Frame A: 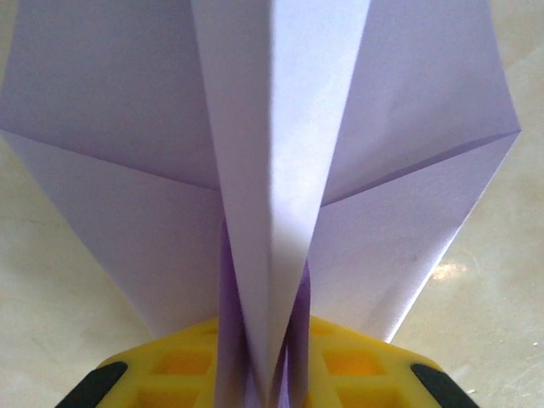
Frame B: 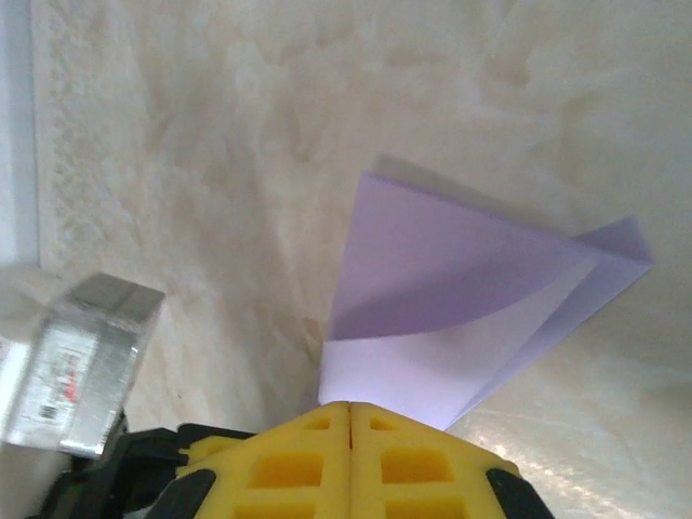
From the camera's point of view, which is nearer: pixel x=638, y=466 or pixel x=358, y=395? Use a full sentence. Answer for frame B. Of pixel x=638, y=466 and pixel x=358, y=395, the lower depth value goes to pixel x=638, y=466.
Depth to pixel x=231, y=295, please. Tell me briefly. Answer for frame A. Pixel x=231, y=295 is at a depth of 6.5 cm.
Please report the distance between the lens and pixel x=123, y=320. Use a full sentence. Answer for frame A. The estimated depth of pixel x=123, y=320 from the camera is 9.3 cm.
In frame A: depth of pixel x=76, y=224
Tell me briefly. Pixel x=76, y=224 appears at a camera distance of 8.4 cm.
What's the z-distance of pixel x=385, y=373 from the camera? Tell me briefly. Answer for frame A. The camera sees pixel x=385, y=373 at a depth of 6.1 cm.
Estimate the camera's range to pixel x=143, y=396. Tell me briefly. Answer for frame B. Pixel x=143, y=396 is at a depth of 31.5 cm.
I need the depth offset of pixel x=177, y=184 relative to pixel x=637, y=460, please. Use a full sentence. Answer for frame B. From the viewpoint, pixel x=177, y=184 is farther than pixel x=637, y=460 by approximately 15.2 cm.
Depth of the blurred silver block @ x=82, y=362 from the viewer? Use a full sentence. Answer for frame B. From the look of it, the blurred silver block @ x=82, y=362 is 11.2 cm from the camera.
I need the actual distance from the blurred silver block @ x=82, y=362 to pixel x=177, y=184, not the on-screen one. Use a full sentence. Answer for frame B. The distance of the blurred silver block @ x=82, y=362 from pixel x=177, y=184 is about 16.1 cm.
